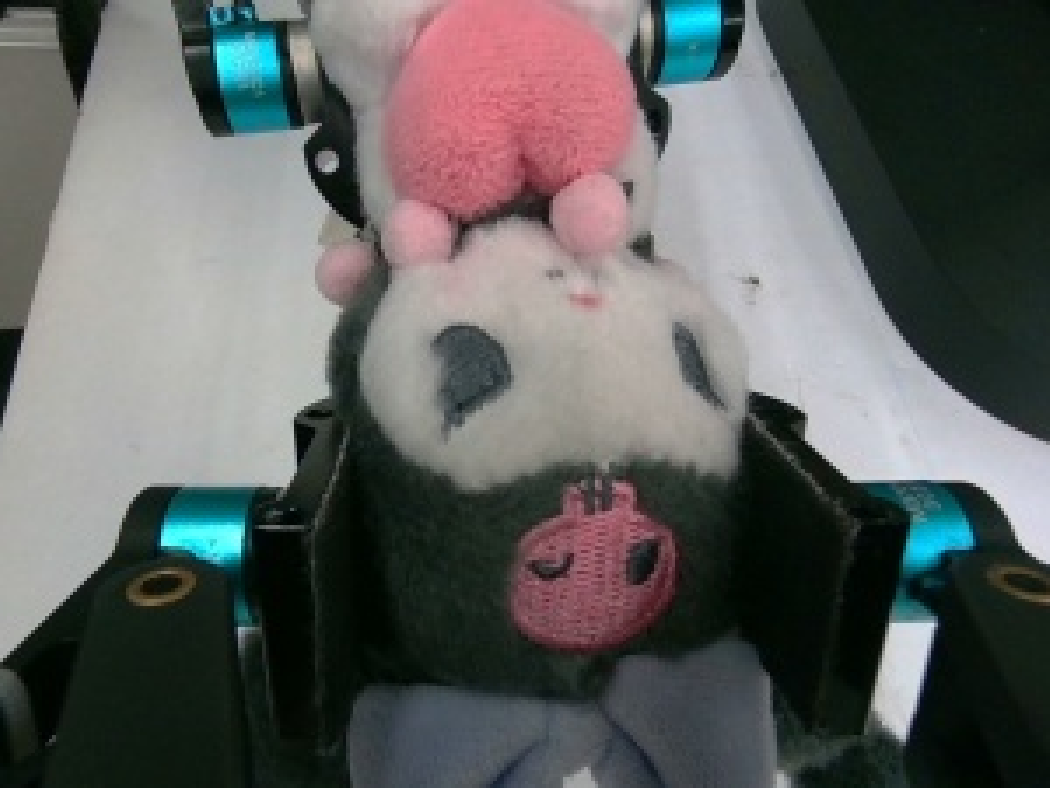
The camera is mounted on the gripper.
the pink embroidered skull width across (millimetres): 15
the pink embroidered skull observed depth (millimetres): 65
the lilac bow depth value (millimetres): 69
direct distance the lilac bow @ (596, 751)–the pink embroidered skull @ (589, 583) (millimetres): 16
